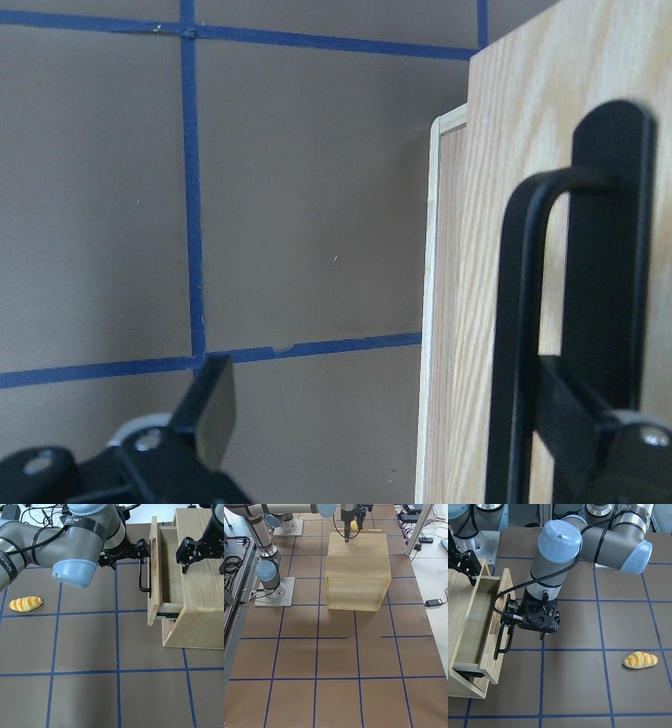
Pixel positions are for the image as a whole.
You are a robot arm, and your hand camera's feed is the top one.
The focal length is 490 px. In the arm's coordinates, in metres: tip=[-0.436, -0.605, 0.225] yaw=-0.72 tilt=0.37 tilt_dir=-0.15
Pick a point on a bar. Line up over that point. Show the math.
Bar: at (514, 369)
Spot straight below the gripper: (277, 299)
Gap right in the image: about 0.028 m
Gap up in the image: about 0.006 m (measured in the arm's xy plane; from this camera angle, the point appears below the landing spot)
Image right, in the arm's axes = (cos(yaw), sin(yaw)) = (cos(-0.72), sin(-0.72)) = (0.752, -0.659)
Image up, in the arm's axes = (-sin(yaw), cos(yaw)) = (0.659, 0.752)
Move = gap right * image right + gap up * image up = 0.028 * (0.752, -0.659) + 0.006 * (0.659, 0.752) = (0.025, -0.014) m
Target = tip + move = (-0.436, -0.605) + (0.025, -0.014) = (-0.411, -0.619) m
Distance to move = sqrt(0.025^2 + (-0.014)^2) = 0.029 m
Lined up before the move (within 0.02 m)? 0.029 >= 0.02, so no
